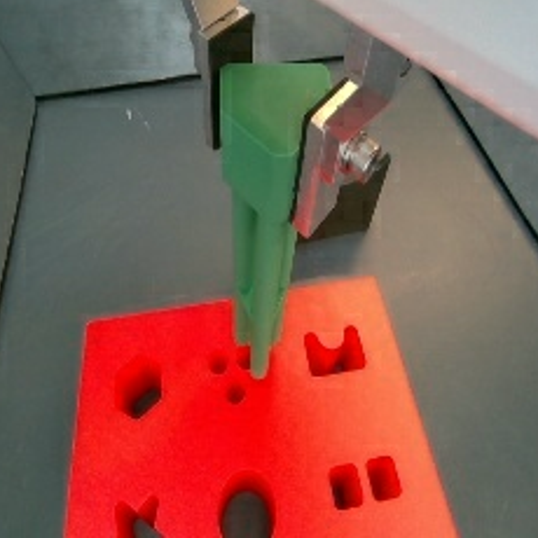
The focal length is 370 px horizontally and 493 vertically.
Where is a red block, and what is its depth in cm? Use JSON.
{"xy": [185, 431], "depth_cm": 24.1}
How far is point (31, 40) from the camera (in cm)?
46.0
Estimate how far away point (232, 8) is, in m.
0.135
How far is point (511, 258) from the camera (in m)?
0.370
